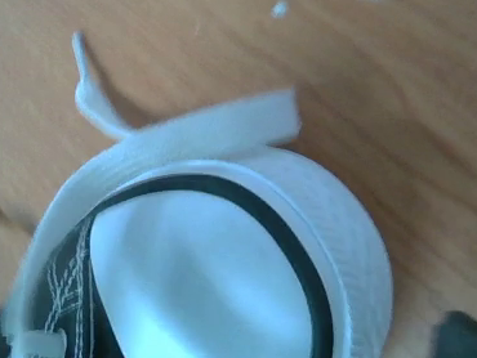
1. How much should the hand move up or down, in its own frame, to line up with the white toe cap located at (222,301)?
up 0.3 centimetres
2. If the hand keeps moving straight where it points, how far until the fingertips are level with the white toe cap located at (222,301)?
approx. 0.7 centimetres
